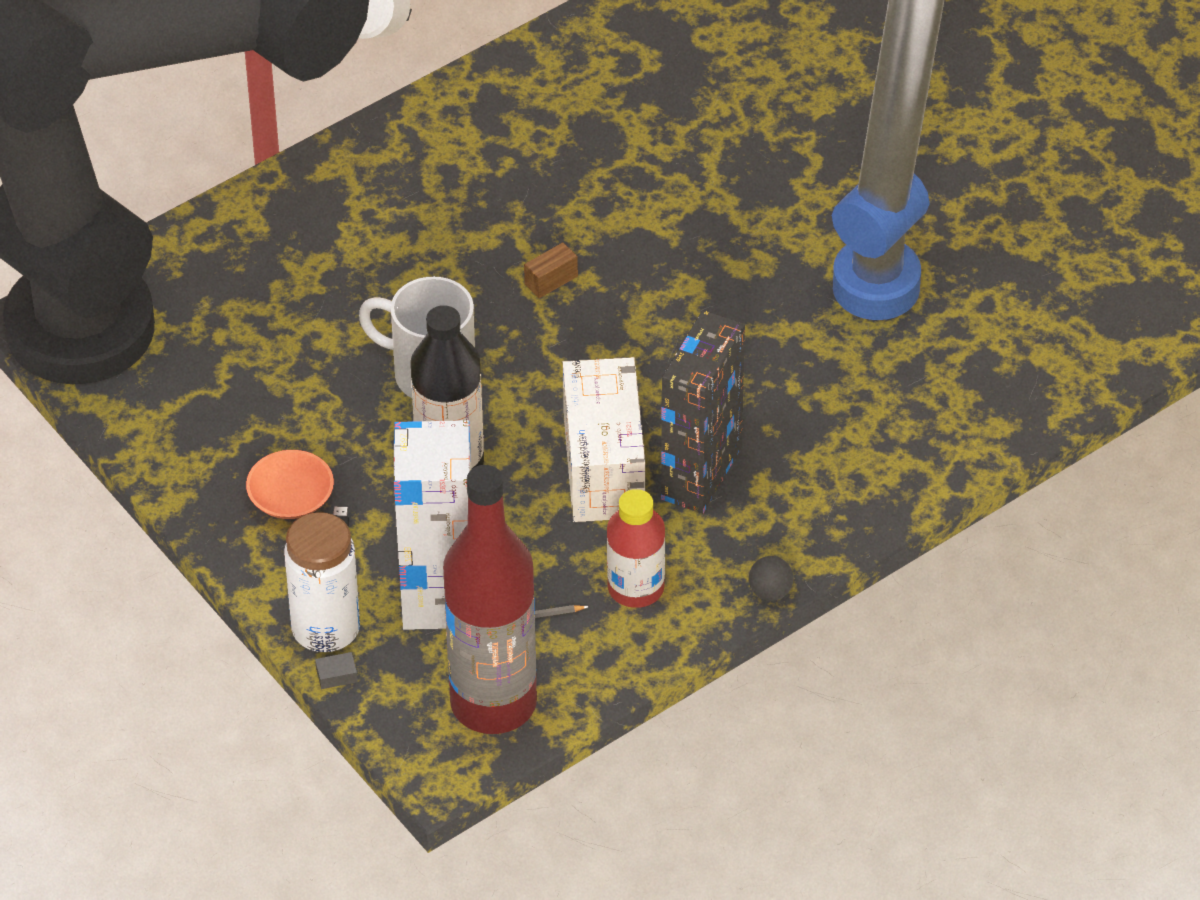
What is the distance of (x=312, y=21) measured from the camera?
411.6 centimetres

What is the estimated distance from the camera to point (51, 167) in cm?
413.8

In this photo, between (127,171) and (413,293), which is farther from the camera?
(127,171)

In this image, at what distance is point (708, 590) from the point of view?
4.177 m

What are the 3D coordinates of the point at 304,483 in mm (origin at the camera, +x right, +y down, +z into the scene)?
(-268, 30, 4255)

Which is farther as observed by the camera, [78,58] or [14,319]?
[14,319]

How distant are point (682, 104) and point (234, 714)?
81.5 cm

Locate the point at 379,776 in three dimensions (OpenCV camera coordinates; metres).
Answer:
(-0.190, 0.282, 4.048)

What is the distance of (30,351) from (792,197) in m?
0.743

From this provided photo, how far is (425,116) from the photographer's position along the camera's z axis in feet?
14.958

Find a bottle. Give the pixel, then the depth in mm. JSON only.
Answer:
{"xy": [448, 377], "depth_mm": 4151}

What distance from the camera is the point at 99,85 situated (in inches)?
214.28

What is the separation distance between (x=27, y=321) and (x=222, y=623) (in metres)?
0.673

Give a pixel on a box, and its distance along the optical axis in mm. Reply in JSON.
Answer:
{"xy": [602, 435], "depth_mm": 4191}

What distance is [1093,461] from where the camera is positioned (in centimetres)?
506.5

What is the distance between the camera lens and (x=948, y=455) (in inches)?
168.38

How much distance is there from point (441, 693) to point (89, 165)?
573 mm

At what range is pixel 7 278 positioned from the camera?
5248 mm

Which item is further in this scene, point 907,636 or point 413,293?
point 907,636
